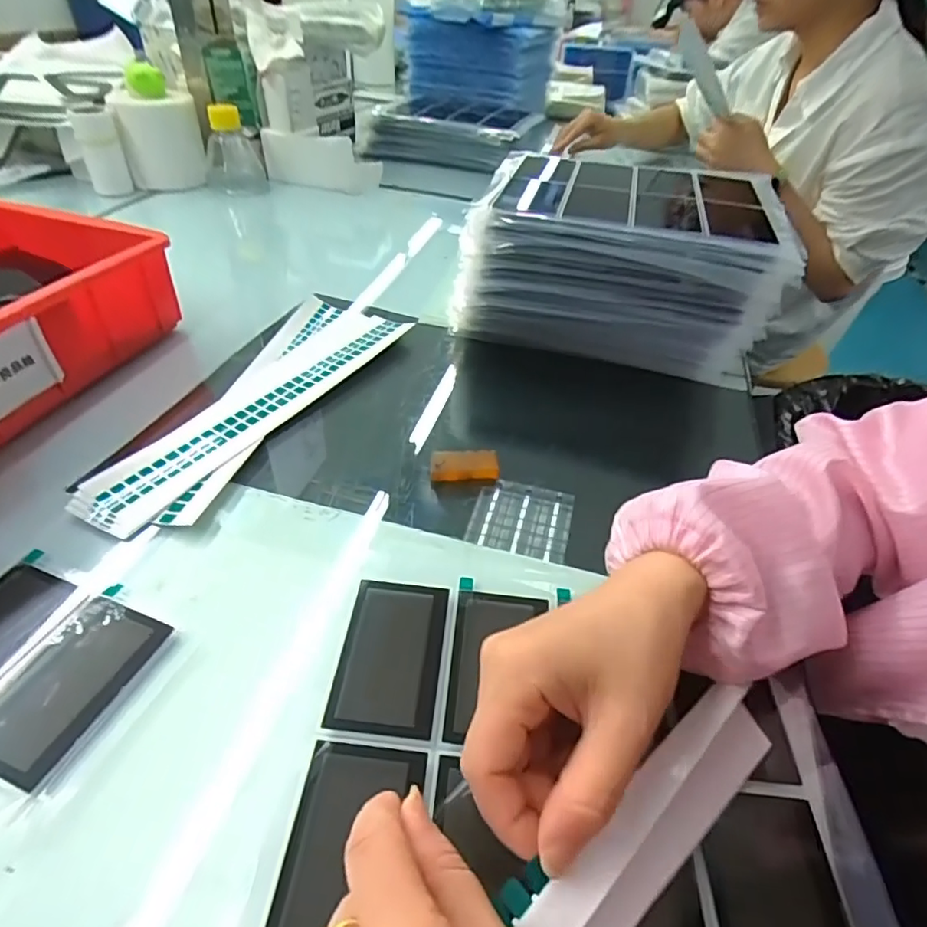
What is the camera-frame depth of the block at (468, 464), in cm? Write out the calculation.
Edge pixels: (430, 467), (498, 465)
Physical size parallel to the image plane ≈ 4.9 cm
Size in pixels = √((498 − 430)² + (467 − 465)²) = 68 px
Focal length ≈ 550 px
Depth = focal length × physical size ÷ size in pixels = 550 × 4.9 ÷ 68 = 39.6 cm
